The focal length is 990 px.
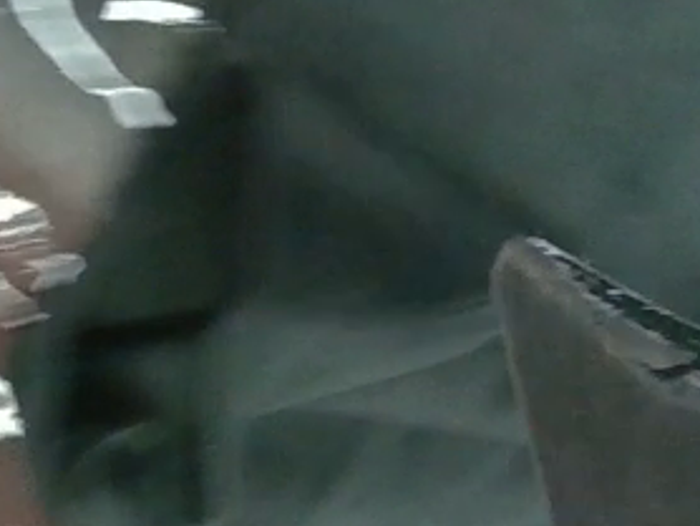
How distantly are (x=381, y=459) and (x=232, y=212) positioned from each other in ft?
0.24

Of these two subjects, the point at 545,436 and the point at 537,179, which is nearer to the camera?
the point at 545,436

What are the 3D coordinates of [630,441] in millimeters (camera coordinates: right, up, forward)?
(29, -18, 110)

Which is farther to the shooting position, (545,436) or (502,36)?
(502,36)

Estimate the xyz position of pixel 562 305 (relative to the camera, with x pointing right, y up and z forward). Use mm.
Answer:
(27, -5, 129)

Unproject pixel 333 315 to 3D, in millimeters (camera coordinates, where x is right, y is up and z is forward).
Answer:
(-4, -11, 218)

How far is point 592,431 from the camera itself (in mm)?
121

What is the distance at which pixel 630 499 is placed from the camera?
0.11 m

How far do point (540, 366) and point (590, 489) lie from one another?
2.2cm

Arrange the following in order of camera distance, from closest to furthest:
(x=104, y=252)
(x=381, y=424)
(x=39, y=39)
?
(x=39, y=39)
(x=104, y=252)
(x=381, y=424)

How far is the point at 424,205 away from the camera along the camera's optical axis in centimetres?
20.4

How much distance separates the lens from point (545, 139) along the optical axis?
19.6 cm

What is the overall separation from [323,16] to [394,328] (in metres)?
0.07

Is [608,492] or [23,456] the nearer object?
[608,492]

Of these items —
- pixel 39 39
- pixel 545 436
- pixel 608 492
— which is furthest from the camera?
pixel 39 39

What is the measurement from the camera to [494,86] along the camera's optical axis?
0.624 ft

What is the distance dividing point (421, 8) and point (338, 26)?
16 mm

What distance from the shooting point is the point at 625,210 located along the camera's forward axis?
204 mm

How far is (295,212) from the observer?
20.4cm

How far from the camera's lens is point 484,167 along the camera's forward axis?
7.84 inches

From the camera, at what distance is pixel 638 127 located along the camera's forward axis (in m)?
0.20

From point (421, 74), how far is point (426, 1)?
0.57 inches

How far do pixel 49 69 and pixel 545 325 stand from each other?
0.11 m
